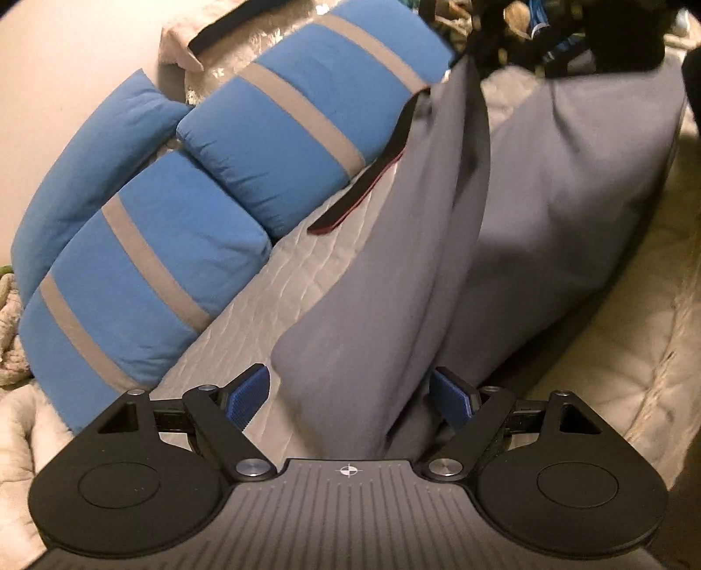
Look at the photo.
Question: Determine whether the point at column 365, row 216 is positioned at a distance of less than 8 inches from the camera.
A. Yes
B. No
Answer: B. No

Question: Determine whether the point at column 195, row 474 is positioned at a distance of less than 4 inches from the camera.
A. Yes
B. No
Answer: A. Yes

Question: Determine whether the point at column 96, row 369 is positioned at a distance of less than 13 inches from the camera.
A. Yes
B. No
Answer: B. No

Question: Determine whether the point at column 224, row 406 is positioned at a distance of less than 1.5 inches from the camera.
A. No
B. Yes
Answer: A. No

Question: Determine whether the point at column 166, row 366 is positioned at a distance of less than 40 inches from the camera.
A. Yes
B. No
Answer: A. Yes

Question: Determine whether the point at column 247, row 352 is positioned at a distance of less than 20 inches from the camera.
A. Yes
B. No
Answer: A. Yes

